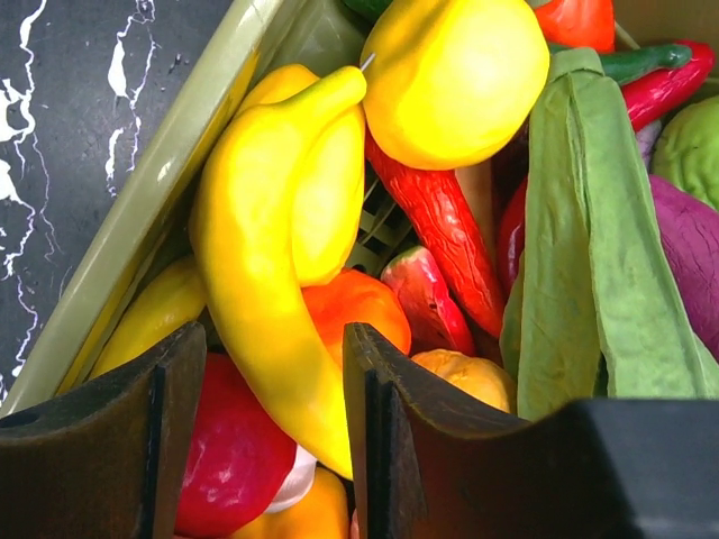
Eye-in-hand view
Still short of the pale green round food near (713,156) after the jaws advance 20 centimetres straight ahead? No.
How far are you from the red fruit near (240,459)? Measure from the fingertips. 6.2 centimetres.
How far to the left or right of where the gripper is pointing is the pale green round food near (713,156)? Right by 19.0 centimetres.
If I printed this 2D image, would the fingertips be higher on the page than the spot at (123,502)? Yes.
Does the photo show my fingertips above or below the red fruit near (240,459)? Above.
